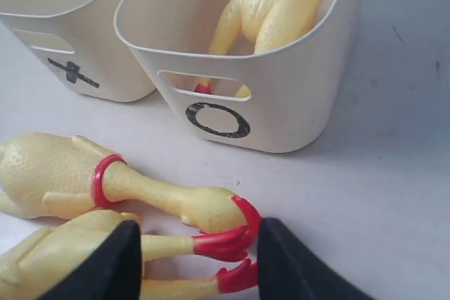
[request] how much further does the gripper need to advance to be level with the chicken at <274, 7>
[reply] 26.9 centimeters
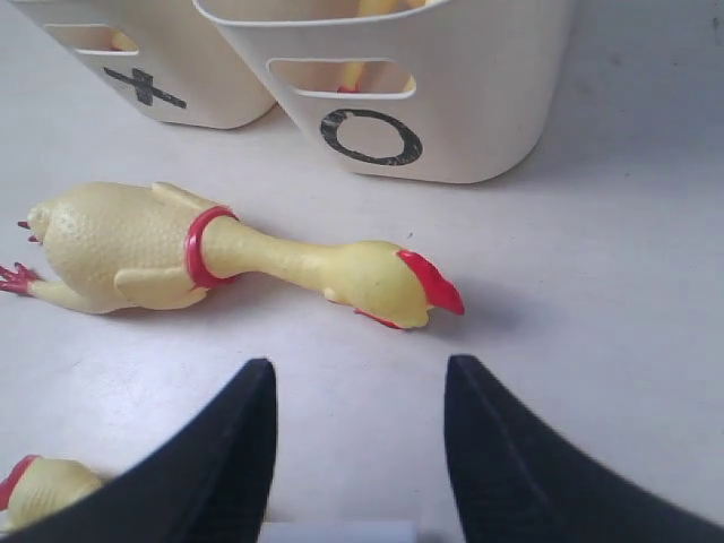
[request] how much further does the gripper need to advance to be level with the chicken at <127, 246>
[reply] 22.0 centimeters
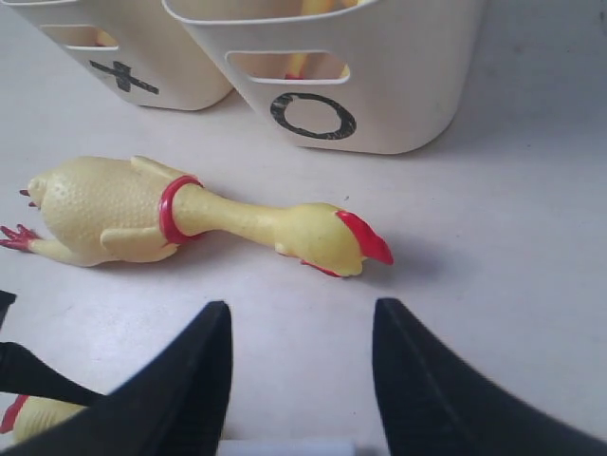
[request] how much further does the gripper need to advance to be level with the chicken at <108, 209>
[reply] 22.1 centimeters
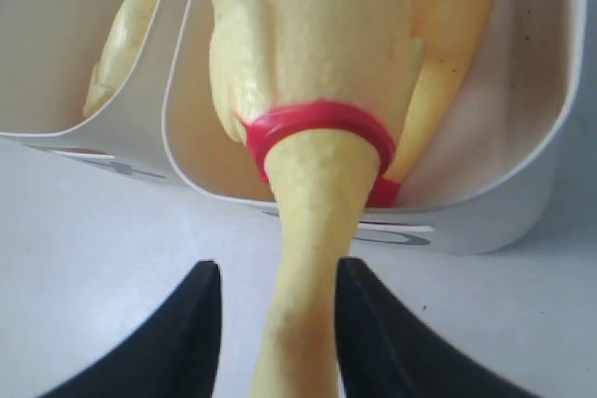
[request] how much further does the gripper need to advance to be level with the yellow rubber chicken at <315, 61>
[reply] 6.6 centimeters
